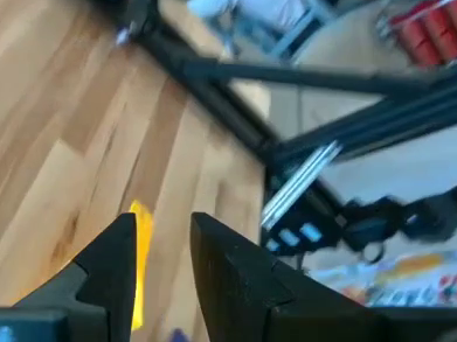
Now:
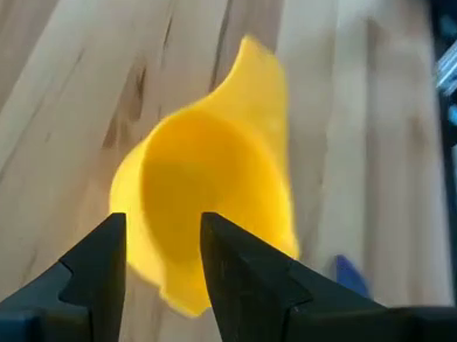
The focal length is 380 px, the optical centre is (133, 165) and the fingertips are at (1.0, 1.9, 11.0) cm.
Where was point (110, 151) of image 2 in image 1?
[55, 260]
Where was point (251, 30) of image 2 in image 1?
[142, 193]
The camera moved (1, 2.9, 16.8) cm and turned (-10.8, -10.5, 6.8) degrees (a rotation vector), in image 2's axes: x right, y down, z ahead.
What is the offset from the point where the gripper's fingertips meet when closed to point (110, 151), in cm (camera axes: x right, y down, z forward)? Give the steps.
Match in image 1: (55, 260)
Lens distortion: small
With the camera's turn undone = (55, 260) rotated by (10.8, 10.5, -6.8) degrees = (134, 190)
Disparity in y = 190 - 151 = 39 px
Pixels from centre = 190 - 165 = 25 px
Depth = (focal length · move down - pixels from centre · move ahead) / disparity = (380 · 2.9 - 25 · 16.8) / 39 = (1102 - 420) / 39 = 682 / 39 = 17.5 cm
Right of the camera = (x - centre x) · depth / focal length = (110 - 133) · 17.5 / 380 = -1.1 cm
Down from the camera = (y - centre y) · depth / focal length = (151 - 165) · 17.5 / 380 = -0.6 cm
From the fingertips = (right, down, depth) - fingertips = (-1.1, -0.6, 17.5) - (1.0, 1.9, 11.0) = (-2.1, -2.5, 6.5) cm
Between the fingers? no
